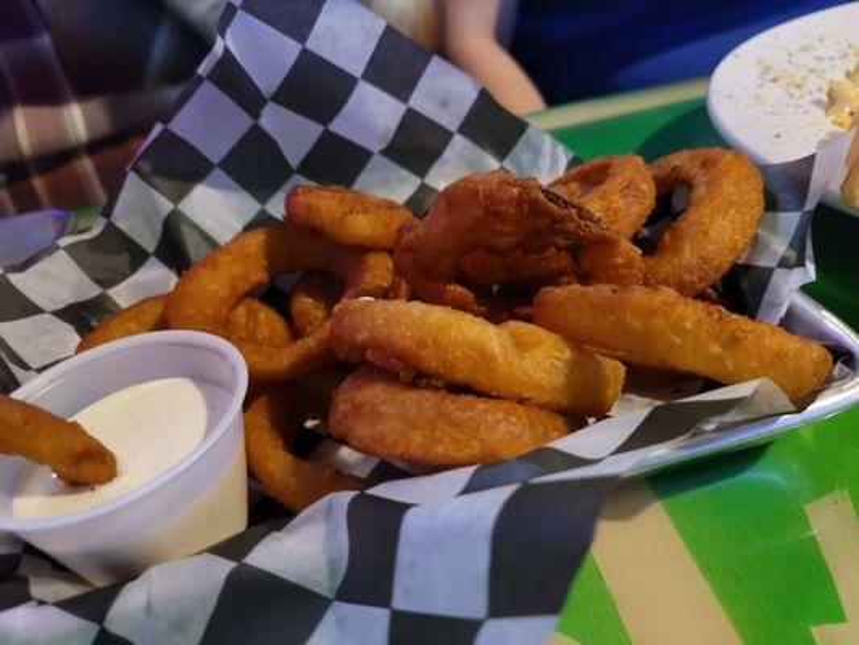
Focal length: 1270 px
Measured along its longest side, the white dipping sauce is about six centimetres.
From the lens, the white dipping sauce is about thirty-three centimetres away.
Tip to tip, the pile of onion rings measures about eighteen centimetres.
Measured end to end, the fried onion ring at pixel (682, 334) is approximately eight centimetres.
